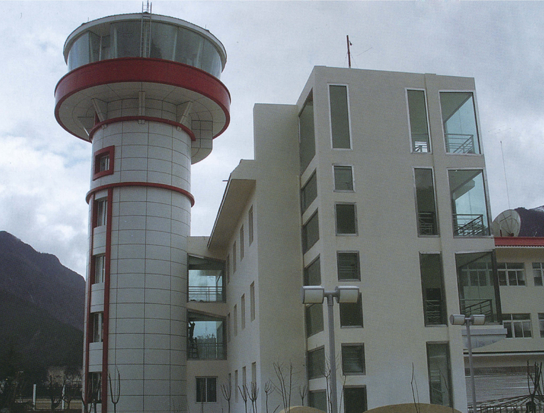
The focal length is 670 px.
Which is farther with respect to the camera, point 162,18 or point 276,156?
point 162,18

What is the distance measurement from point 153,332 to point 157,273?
328 cm

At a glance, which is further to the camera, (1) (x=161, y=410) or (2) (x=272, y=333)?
(1) (x=161, y=410)

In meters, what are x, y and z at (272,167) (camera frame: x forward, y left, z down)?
(30.55, -0.03, -1.75)

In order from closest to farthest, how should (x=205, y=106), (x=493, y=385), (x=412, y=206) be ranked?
(x=412, y=206) < (x=493, y=385) < (x=205, y=106)

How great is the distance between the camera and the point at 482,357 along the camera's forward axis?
1303 inches

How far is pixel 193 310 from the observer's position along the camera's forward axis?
39.0m

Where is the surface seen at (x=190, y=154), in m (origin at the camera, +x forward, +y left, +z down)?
(41.19, 5.02, -3.20)

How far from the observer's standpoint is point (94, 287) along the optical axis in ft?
122

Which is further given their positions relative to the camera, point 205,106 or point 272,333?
point 205,106

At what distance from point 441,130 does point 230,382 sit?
18904 mm

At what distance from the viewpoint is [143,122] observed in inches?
1502

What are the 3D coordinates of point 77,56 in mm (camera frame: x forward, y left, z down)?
(39219, 11375, -8739)

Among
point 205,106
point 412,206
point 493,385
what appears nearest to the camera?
point 412,206

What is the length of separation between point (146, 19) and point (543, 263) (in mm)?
25580

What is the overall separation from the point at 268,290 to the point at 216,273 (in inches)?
480

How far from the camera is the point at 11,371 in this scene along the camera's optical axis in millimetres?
47031

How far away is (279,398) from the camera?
28.3 m

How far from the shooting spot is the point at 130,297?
3622 centimetres

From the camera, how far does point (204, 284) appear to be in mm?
40094

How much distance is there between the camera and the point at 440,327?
25.6 meters

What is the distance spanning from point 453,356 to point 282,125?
12880mm

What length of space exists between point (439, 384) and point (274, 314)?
294 inches
